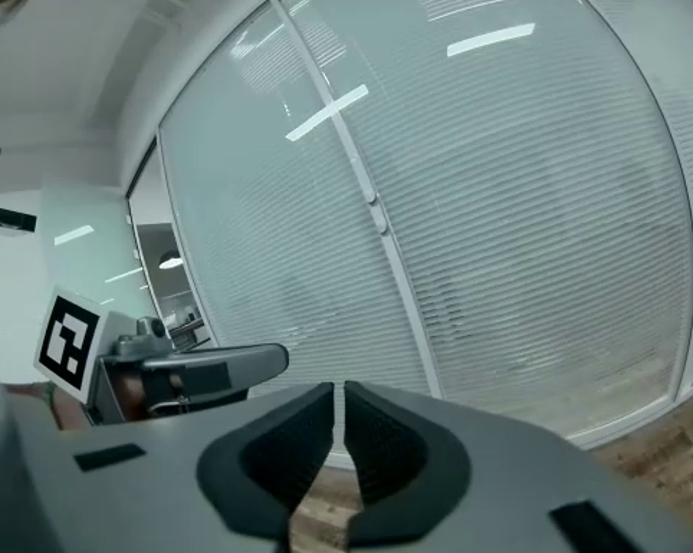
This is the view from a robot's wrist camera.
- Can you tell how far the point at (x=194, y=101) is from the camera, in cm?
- That's 88.9 cm.
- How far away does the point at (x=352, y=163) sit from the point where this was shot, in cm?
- Roughly 64.0 cm.
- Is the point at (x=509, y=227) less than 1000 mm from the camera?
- yes
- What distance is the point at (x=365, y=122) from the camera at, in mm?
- That's 625 mm.
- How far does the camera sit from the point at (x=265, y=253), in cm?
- Roughly 87.9 cm.
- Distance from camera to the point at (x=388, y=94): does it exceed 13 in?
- yes
